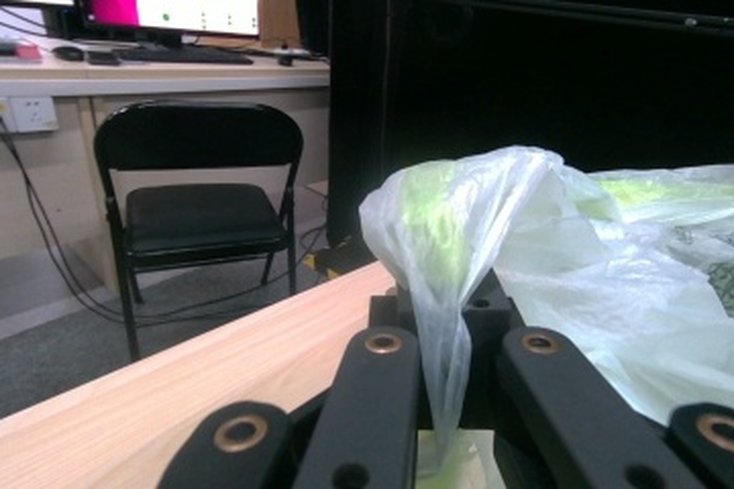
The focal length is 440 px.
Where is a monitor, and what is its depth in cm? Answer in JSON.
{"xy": [164, 19], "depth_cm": 155.5}
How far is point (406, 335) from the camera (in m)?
0.08
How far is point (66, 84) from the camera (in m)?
1.15
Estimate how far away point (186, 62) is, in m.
1.48
